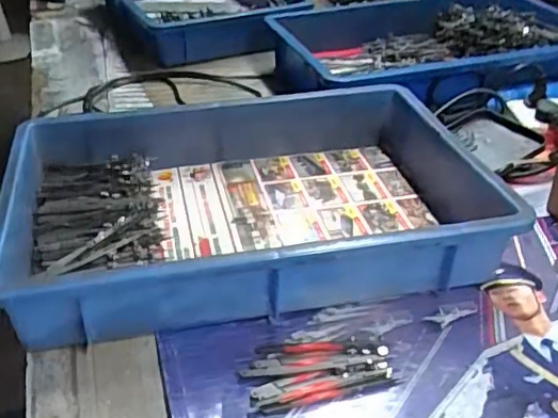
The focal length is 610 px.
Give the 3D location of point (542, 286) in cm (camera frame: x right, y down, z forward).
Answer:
(23.1, 6.8, 55.0)

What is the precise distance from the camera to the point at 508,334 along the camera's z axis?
1.653ft

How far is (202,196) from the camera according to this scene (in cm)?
66.6

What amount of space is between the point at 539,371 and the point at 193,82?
0.642 metres

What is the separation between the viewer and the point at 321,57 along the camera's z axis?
40.97 inches

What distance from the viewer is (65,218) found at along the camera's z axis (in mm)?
564

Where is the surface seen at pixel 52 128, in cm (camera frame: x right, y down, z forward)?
(-24.2, -8.6, 63.9)

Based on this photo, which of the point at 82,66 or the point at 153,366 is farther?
the point at 82,66

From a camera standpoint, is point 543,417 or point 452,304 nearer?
point 543,417

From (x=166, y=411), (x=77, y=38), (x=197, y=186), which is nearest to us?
(x=166, y=411)

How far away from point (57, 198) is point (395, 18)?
2.204ft

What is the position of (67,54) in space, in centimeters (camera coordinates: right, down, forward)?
(-37.2, -27.2, 105.5)

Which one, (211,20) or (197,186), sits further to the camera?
(211,20)

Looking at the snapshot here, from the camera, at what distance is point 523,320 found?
516mm

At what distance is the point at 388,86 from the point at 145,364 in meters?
0.451

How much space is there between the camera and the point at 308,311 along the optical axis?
1.672 ft

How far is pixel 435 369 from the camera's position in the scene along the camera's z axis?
0.469 metres

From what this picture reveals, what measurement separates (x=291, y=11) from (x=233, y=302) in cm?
67.4

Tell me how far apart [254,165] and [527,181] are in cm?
30.6

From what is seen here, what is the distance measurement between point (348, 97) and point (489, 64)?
0.695 ft

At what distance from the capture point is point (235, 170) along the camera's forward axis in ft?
2.348

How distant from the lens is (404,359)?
47.5 centimetres

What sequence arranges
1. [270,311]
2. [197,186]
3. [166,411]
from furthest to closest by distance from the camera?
1. [197,186]
2. [270,311]
3. [166,411]
